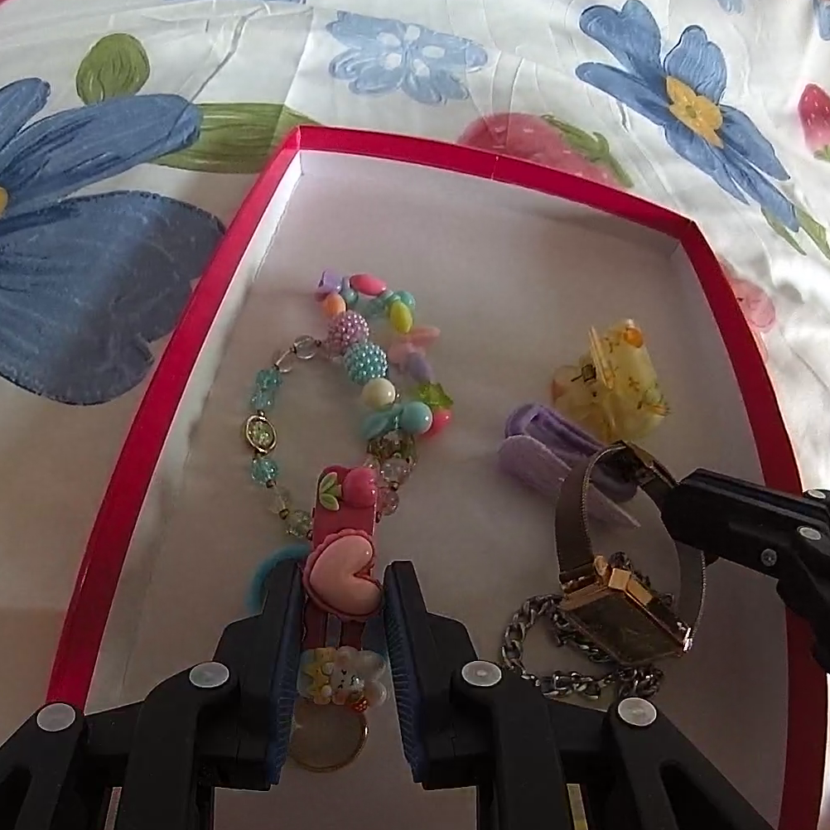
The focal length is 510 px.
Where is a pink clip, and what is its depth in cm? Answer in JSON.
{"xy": [342, 545], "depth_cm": 11.8}
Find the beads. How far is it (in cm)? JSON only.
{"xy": [375, 371], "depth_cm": 15.2}
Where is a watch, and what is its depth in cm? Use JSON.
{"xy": [624, 611], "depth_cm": 10.7}
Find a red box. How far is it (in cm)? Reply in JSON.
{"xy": [137, 454], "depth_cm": 12.3}
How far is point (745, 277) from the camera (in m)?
0.228
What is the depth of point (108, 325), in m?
0.158
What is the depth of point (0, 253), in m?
0.165
